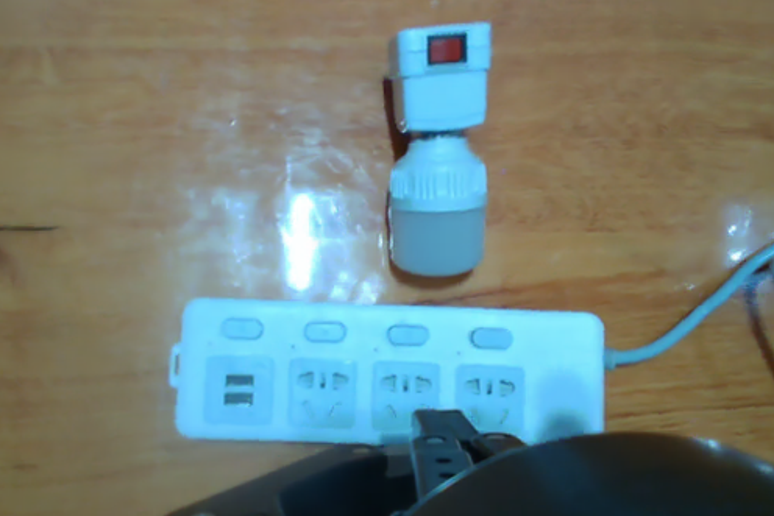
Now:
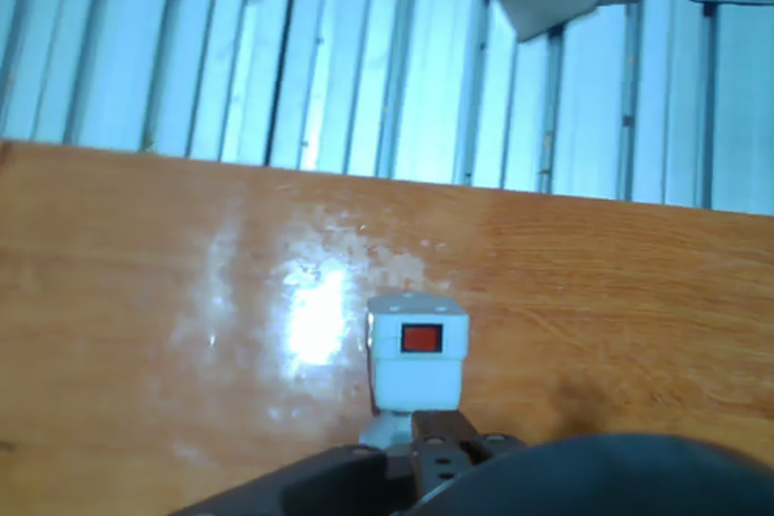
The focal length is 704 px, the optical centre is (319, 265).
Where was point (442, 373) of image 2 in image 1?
[467, 87]
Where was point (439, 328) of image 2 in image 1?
[463, 37]
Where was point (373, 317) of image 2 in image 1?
[398, 34]
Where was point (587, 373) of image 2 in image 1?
[597, 111]
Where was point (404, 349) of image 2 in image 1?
[431, 63]
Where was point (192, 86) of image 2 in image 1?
out of view
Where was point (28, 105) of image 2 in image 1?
out of view
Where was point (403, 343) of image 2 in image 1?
[429, 56]
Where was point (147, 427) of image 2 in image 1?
[182, 201]
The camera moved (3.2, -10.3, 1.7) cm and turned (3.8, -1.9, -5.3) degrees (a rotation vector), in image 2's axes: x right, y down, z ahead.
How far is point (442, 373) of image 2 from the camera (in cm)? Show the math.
Match in image 1: (467, 87)
Lens distortion: small
With the camera's turn undone = (467, 87) rotated by (-3.8, 1.9, 5.3) degrees = (503, 150)
Parallax in y = 150 - 373 = -223 px
Pixels from centre = 150 - 265 = -115 px
Depth = (focal length * move down - pixels from centre * move ahead) / parallax = (704 * (-10.3) - (-115) * 1.7) / (-223) = (-7251.2 - (-195.5)) / (-223) = -7055.7 / (-223) = 31.6 cm
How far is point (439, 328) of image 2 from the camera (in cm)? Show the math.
Match in image 1: (463, 37)
Lens distortion: small
With the camera's turn undone = (463, 37) rotated by (-3.8, 1.9, 5.3) degrees = (503, 101)
Parallax in y = 101 - 328 = -227 px
Pixels from centre = 101 - 265 = -164 px
Depth = (focal length * move down - pixels from centre * move ahead) / parallax = (704 * (-10.3) - (-164) * 1.7) / (-227) = (-7251.2 - (-278.8)) / (-227) = -6972.4 / (-227) = 30.7 cm
